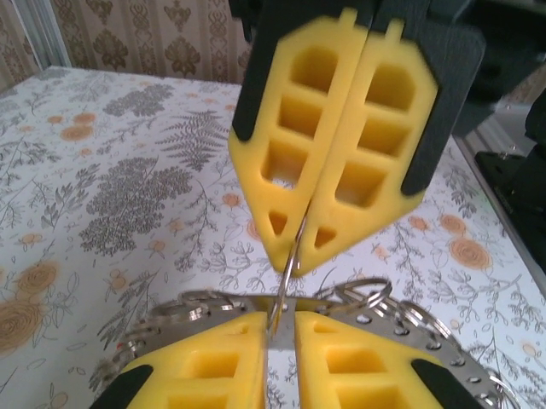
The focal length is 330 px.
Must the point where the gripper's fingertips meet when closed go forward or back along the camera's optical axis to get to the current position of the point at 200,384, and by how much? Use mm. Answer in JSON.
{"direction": "back", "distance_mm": 35}

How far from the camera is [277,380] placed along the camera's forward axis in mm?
228

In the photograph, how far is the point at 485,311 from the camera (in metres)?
0.28

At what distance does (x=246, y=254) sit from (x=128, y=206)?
0.460 feet

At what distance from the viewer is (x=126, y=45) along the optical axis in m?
0.63

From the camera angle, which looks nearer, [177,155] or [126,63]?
[177,155]

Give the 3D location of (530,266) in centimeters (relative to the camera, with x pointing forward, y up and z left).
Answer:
(32.0, -6.0, -24.7)

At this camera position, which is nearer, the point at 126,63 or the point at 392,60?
the point at 392,60

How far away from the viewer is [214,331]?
0.08 metres

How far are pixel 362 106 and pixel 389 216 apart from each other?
0.090ft

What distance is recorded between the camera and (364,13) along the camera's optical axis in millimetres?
78

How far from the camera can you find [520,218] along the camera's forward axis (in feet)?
1.19

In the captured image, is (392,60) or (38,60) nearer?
(392,60)

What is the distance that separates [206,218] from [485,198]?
0.33m

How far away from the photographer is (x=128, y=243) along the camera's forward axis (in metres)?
0.31

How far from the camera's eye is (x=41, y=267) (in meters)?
0.28

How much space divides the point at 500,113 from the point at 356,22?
630mm

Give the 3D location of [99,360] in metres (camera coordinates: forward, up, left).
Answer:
(0.230, -0.109, 0.123)

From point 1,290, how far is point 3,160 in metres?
0.20

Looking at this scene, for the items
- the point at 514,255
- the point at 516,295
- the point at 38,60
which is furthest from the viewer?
the point at 38,60

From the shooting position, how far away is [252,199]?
0.09 m

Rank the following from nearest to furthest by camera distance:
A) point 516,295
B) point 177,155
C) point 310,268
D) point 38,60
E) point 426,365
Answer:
1. point 426,365
2. point 310,268
3. point 516,295
4. point 177,155
5. point 38,60

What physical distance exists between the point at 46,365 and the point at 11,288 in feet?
0.27

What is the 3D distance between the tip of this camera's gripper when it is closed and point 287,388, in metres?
0.16

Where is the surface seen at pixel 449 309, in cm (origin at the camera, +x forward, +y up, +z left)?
(27.8, -8.8, -14.6)

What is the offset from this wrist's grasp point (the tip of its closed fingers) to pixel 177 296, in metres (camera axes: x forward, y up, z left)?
(0.178, -0.040, 0.082)

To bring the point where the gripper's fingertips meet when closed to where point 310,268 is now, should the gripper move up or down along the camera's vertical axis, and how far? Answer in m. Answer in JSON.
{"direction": "up", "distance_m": 0.017}
